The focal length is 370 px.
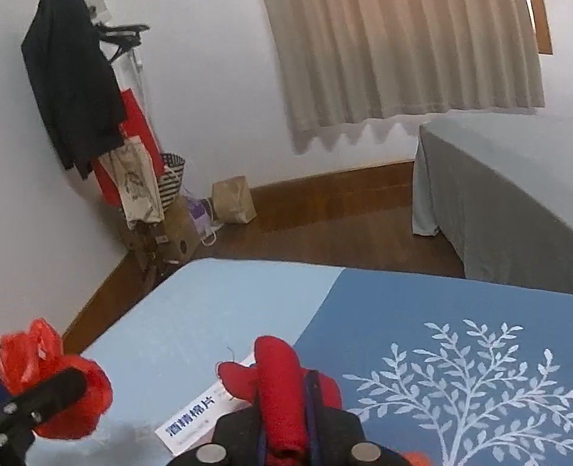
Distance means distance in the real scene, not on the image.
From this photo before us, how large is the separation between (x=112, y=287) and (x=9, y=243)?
611 mm

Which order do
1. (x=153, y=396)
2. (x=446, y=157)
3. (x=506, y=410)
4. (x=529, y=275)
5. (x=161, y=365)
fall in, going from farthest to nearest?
(x=446, y=157), (x=529, y=275), (x=161, y=365), (x=153, y=396), (x=506, y=410)

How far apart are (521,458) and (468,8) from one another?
219.1 cm

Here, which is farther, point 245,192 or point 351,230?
point 245,192

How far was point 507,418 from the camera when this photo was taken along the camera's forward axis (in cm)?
20.9

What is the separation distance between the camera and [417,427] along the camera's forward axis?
229mm

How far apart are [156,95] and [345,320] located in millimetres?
2040

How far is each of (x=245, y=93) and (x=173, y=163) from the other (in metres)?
0.616

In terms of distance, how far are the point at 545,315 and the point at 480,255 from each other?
2.798ft

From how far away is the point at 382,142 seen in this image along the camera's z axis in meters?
2.062

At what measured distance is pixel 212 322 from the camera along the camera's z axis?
41.6 centimetres

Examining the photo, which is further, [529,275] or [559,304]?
[529,275]

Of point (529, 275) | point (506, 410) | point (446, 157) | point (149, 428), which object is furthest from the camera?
point (446, 157)

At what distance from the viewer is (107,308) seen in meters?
1.476

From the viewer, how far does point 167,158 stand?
1.722 meters

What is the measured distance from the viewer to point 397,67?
1.816 meters

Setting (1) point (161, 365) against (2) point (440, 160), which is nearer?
(1) point (161, 365)

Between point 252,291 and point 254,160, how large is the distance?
1792 millimetres

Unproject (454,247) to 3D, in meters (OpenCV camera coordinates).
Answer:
(0.651, 0.042, 1.322)

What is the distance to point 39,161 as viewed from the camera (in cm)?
122.2

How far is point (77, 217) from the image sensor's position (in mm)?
1420

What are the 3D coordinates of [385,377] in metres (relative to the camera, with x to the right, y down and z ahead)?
(0.083, 0.118, 0.281)

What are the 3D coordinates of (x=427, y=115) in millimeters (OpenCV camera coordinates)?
(802, -699, 1948)
